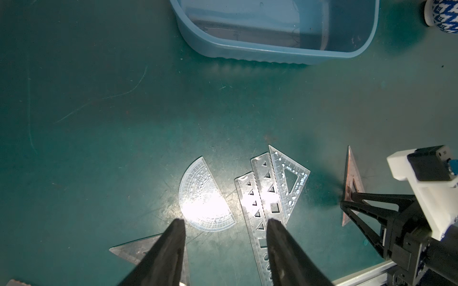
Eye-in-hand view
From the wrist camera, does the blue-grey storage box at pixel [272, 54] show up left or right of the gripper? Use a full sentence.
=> The lateral correction needed for the blue-grey storage box at pixel [272, 54] is to the right.
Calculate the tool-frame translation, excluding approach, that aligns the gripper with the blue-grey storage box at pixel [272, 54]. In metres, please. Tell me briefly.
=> Move 0.048 m right and 0.086 m up.
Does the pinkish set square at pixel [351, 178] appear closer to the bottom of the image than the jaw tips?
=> No.
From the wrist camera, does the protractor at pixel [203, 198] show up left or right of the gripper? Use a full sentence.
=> The lateral correction needed for the protractor at pixel [203, 198] is to the left.
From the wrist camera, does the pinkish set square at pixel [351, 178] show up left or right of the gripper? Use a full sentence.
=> The lateral correction needed for the pinkish set square at pixel [351, 178] is to the right.
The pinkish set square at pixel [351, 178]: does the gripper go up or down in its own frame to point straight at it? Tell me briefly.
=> Shift down.
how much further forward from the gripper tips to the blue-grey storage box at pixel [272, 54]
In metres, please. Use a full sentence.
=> Along the tool axis, the blue-grey storage box at pixel [272, 54] sits beyond the tool tip by 0.126 m.
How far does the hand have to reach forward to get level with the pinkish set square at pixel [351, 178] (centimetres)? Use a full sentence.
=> The approach depth from the fingertips to the pinkish set square at pixel [351, 178] is about 16.4 cm.
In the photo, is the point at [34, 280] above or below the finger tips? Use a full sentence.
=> In the photo, the point at [34, 280] is below the finger tips.
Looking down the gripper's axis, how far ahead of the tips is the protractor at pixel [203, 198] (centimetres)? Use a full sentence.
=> The axial distance from the jaws to the protractor at pixel [203, 198] is 9.6 cm.
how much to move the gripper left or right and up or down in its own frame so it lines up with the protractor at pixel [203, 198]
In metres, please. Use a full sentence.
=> It's 0.032 m left and 0.076 m down in the gripper's frame.
